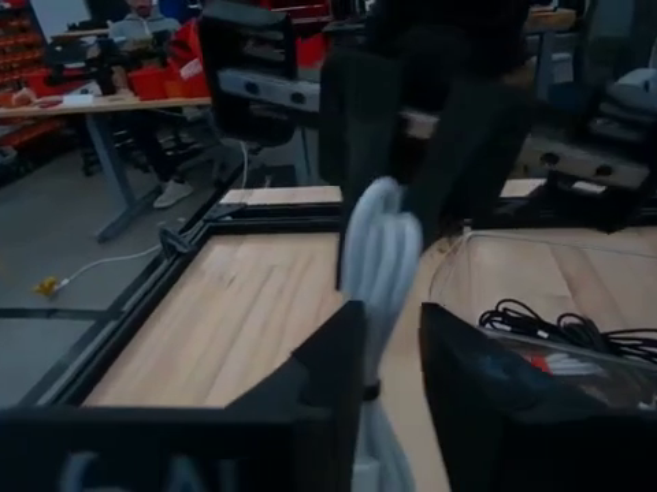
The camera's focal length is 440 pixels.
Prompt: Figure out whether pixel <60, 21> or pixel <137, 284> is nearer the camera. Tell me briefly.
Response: Pixel <137, 284> is in front.

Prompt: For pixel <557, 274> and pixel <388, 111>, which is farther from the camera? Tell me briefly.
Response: My answer is pixel <557, 274>.

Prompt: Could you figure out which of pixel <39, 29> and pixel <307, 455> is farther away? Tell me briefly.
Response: Pixel <39, 29> is more distant.

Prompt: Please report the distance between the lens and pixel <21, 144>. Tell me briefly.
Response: Pixel <21, 144> sits about 4.0 metres away.

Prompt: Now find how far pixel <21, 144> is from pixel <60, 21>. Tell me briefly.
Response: Approximately 1.4 metres.

